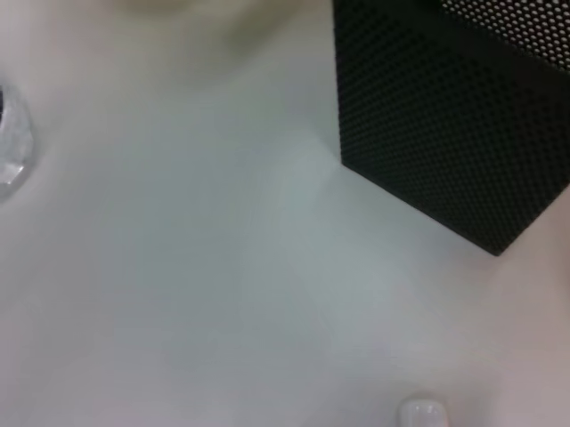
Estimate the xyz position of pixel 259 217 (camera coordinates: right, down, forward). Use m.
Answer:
(-0.013, 0.001, 0.218)

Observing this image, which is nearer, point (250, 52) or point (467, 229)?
point (467, 229)

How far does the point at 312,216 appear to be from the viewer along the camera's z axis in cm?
21.6

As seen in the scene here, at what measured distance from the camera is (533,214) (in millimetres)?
163

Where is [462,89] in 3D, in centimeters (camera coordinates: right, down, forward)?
(4.2, -3.1, 13.3)

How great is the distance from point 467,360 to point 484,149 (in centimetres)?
8.2

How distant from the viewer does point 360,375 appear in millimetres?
195

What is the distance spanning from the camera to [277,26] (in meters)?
0.25

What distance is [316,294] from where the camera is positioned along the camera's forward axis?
20.6 cm

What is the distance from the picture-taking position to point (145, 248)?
0.720 ft

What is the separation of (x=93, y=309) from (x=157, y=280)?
0.03 meters

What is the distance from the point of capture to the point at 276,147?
0.23 metres

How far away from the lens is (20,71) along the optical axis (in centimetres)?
25.7

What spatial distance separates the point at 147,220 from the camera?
0.22m

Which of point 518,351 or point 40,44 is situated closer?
point 518,351

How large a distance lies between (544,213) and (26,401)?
0.21 m

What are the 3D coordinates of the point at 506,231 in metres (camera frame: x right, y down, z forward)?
(0.072, 0.006, 0.183)

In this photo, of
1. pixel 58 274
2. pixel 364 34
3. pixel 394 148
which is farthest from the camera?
pixel 58 274

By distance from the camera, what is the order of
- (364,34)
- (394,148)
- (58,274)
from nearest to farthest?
(364,34), (394,148), (58,274)

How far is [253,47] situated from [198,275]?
10.7 cm

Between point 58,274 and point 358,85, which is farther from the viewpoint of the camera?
point 58,274

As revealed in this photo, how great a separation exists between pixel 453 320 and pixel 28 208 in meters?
0.18

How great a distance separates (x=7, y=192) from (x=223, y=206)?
95 millimetres
